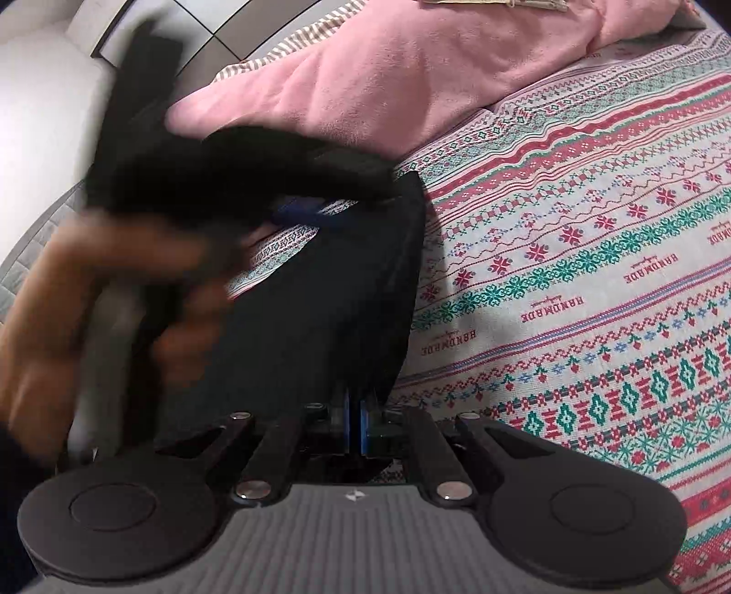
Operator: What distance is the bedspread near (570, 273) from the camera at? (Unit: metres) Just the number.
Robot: 0.183
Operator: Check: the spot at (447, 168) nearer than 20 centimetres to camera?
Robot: no
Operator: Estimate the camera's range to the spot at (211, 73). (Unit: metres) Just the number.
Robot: 1.763
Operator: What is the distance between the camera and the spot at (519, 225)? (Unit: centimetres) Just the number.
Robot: 22.9
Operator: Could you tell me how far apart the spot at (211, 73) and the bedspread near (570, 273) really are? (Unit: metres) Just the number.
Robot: 2.543
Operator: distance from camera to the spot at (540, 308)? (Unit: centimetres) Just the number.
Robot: 18.6
